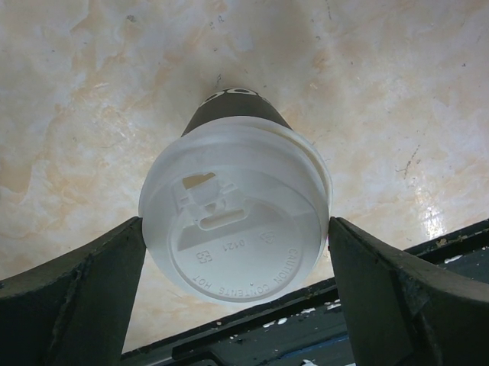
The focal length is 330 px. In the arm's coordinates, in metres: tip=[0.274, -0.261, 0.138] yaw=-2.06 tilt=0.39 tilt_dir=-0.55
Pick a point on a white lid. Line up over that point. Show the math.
White lid: at (234, 198)
Spot straight below the gripper: (236, 225)
Error right in the image ≈ -0.001 m
Error up in the image ≈ 0.021 m
Image right, in the arm's axes = (cos(yaw), sin(yaw)) = (cos(-2.06), sin(-2.06)) = (-0.470, -0.883)
Image up, in the arm's axes = (-sin(yaw), cos(yaw)) = (0.883, -0.470)
Move = error right × image right + error up × image up = -0.001 × (-0.470, -0.883) + 0.021 × (0.883, -0.470) = (0.019, -0.009) m
New position = tip + move = (0.274, -0.261) + (0.019, -0.009) = (0.293, -0.270) m
Distance to move = √(0.019² + (-0.009)²) = 0.021 m
Lined up to begin with (within 0.02 m)? 0.021 ≥ 0.02, so no
